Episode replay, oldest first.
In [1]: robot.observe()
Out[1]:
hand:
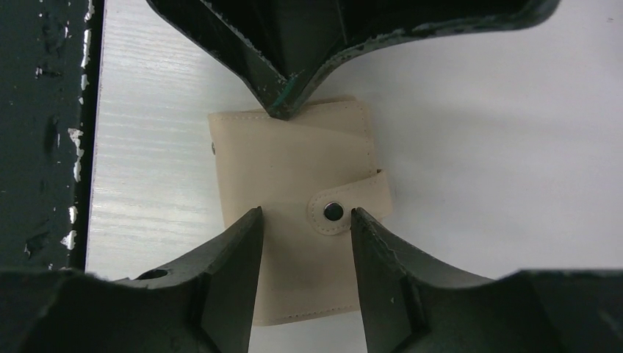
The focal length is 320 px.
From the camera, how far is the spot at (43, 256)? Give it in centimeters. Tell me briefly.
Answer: Around 14.7 cm.
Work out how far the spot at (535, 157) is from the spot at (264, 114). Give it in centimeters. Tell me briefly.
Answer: About 16.4 cm, straight-line.
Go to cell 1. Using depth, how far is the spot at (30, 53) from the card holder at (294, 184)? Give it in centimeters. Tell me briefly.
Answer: That's roughly 13.1 cm.
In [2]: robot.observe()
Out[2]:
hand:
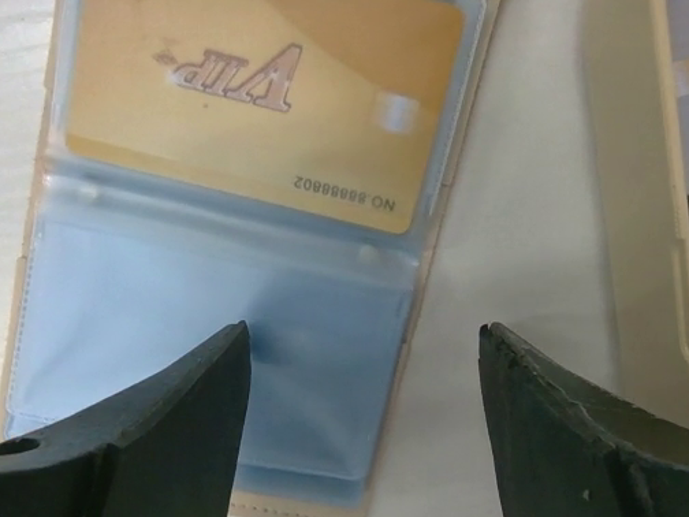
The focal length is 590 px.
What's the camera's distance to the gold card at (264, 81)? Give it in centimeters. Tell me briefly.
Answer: 14.1 cm from the camera.
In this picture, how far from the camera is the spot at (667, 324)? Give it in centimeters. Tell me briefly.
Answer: Its depth is about 12.2 cm.
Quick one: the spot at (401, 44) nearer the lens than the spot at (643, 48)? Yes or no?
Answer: no
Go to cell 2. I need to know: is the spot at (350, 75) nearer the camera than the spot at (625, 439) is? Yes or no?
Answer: no
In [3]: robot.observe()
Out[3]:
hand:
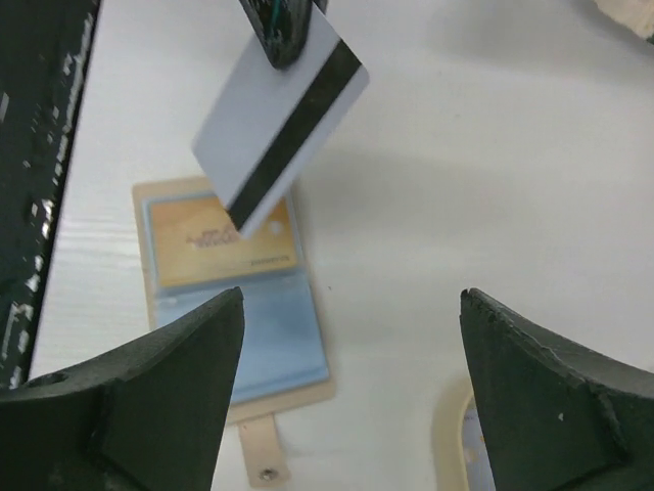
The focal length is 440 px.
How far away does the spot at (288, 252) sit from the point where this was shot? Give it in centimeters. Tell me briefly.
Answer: About 29.5 cm from the camera.
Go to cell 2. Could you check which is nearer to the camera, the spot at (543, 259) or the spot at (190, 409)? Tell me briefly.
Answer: The nearer one is the spot at (190, 409).
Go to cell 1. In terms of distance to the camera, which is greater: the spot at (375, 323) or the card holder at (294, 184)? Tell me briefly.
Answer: The card holder at (294, 184) is more distant.
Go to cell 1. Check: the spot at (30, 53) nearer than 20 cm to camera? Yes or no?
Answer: yes
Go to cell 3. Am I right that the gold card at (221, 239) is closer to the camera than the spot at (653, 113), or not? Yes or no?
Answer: yes
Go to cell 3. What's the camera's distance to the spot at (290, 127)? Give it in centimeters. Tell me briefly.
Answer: Roughly 15.7 cm.
